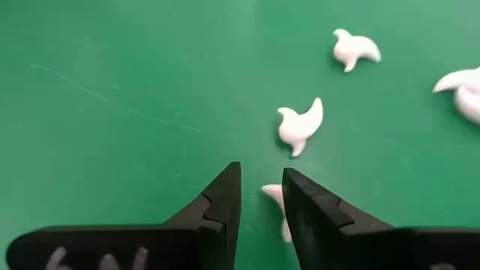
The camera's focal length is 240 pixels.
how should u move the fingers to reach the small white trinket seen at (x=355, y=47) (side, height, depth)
Right: 2.4 inches / up: 2.1 inches / forward: 2.6 inches.
